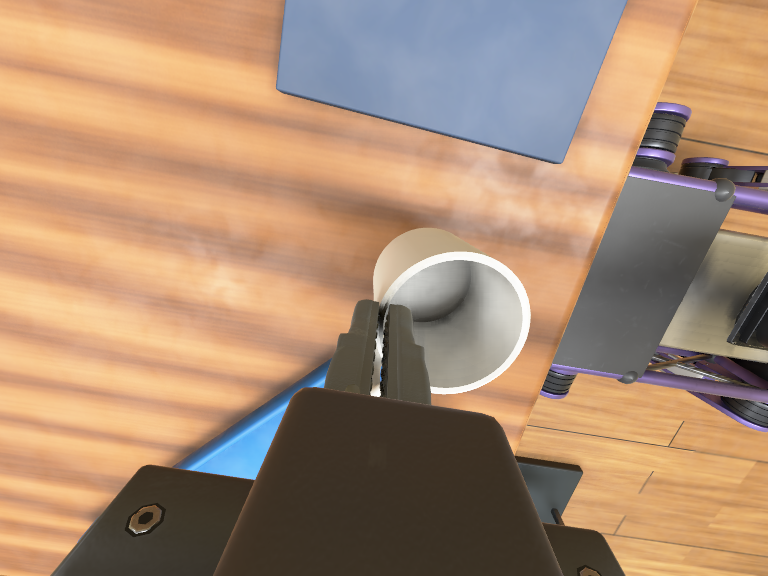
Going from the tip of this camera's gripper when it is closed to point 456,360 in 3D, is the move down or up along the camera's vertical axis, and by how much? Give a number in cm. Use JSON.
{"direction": "down", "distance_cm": 3.0}

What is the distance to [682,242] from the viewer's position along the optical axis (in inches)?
18.73

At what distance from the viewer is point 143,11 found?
0.237 metres

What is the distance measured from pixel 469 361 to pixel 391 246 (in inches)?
3.46

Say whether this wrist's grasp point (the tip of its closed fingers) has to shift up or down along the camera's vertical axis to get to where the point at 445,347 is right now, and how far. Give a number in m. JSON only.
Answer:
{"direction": "down", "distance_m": 0.024}

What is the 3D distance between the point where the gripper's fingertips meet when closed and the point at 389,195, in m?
0.142

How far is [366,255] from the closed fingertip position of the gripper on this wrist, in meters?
0.135

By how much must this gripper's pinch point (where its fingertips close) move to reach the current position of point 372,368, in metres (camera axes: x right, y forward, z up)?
(-0.003, -0.054, -0.013)

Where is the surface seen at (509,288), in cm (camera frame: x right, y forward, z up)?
(6.6, 17.5, 0.0)

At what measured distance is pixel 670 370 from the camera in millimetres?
757

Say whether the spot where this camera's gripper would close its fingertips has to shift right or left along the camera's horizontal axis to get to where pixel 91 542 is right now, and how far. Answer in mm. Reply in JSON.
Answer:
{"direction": "left", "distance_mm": 38}

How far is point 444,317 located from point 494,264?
0.335ft

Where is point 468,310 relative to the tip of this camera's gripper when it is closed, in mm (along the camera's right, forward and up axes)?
(61, 70, -1)

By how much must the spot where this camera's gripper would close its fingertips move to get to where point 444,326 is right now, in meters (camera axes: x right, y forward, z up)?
(0.045, 0.076, -0.013)

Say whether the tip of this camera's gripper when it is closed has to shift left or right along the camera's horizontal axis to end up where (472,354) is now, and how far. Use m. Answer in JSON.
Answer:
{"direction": "right", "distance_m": 0.055}

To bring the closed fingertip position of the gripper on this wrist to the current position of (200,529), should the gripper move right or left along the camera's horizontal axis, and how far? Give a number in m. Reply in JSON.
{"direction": "left", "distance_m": 0.026}

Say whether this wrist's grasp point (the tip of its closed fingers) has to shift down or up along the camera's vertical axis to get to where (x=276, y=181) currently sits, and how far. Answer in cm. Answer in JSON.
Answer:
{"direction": "up", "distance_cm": 10.3}

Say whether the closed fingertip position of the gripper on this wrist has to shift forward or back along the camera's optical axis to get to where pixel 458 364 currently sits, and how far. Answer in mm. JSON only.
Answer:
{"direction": "forward", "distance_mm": 32}

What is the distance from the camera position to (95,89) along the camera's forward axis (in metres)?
0.255

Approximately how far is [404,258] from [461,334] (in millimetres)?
79
